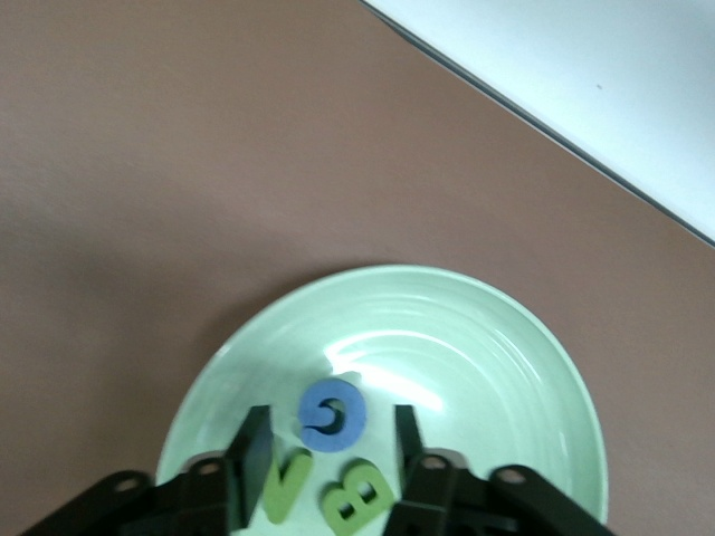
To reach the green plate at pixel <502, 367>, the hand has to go right.
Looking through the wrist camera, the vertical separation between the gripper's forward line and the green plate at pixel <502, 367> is 1 centimetre up.
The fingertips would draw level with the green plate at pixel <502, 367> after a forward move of 4 centimetres.
